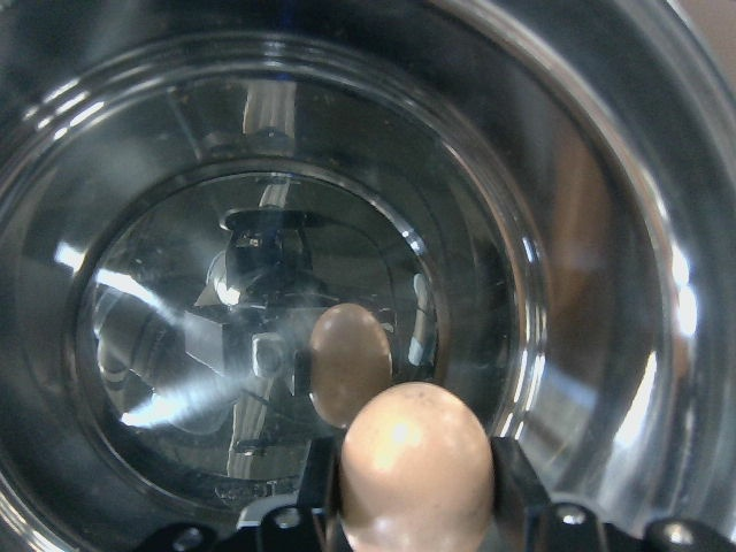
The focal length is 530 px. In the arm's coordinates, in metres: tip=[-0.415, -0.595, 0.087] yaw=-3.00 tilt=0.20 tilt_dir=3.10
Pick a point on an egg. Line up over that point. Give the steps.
Egg: pixel (416, 460)
Where the gripper would land: (412, 468)
Error right in the image ~ -0.007 m
Error up in the image ~ 0.017 m
Image right, in the arm's axes = (cos(yaw), sin(yaw)) = (cos(-3.00), sin(-3.00)) = (-0.990, -0.141)
Image up, in the arm's axes = (-sin(yaw), cos(yaw)) = (0.141, -0.990)
Move = error right * image right + error up * image up = -0.007 * (-0.990, -0.141) + 0.017 * (0.141, -0.990) = (0.009, -0.016) m
Goal = tip + move = (-0.415, -0.595) + (0.009, -0.016) = (-0.406, -0.611) m
Length of the move = sqrt(0.009**2 + (-0.016)**2) = 0.018 m
Lined up before moving (within 0.02 m)? 0.018 < 0.02, so yes
